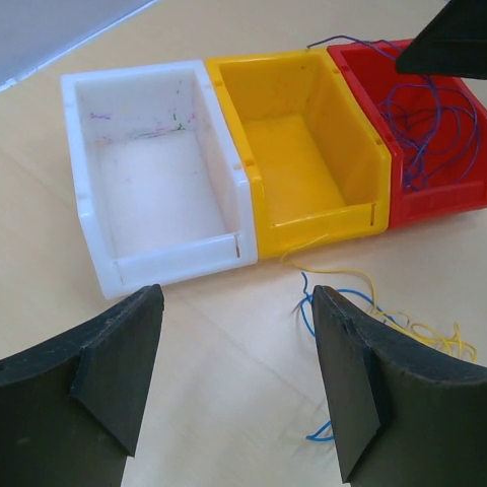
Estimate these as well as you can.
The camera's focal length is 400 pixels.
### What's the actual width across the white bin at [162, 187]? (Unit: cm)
12.0 cm

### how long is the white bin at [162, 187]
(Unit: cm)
around 18.4 cm

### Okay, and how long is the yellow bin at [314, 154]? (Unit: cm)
About 18.0 cm.

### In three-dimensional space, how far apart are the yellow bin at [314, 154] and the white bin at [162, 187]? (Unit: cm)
About 15.8 cm, straight-line.

